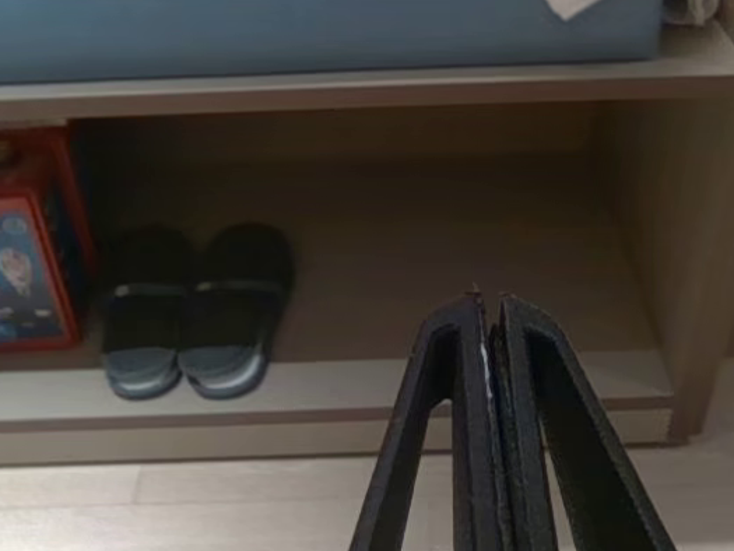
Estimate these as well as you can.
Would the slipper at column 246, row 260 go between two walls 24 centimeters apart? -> yes
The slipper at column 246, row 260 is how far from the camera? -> 106.3 centimeters
